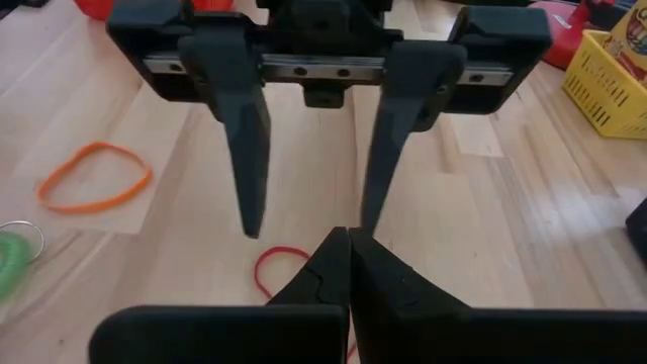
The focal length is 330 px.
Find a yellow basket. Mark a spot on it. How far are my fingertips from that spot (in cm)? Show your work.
Where the fingertips would meet: at (353, 240), depth ~ 10.9 cm
Yellow basket: at (608, 94), depth ~ 31.7 cm
Ahead = object depth - fingertip depth = 31.7 - 10.9 = 20.8 cm
Right of the fingertips ~ 27.0 cm
Down from the fingertips ~ -10.7 cm
Straight-line distance = sqrt(ahead**2 + right**2 + down**2) = sqrt(20.8**2 + 27.0**2 + (-10.7)**2) = 35.7 cm
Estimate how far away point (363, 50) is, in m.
0.15
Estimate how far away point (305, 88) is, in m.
0.17
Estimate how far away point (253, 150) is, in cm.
12.8
